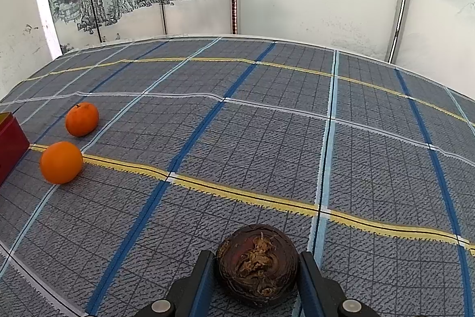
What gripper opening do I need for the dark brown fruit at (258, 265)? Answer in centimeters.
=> About 3.7 cm across.
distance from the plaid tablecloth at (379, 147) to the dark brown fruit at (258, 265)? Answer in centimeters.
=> Close to 15.4 cm.
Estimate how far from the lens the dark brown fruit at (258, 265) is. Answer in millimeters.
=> I'd estimate 99 mm.
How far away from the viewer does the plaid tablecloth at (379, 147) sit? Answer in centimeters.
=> 18.9 cm, roughly.
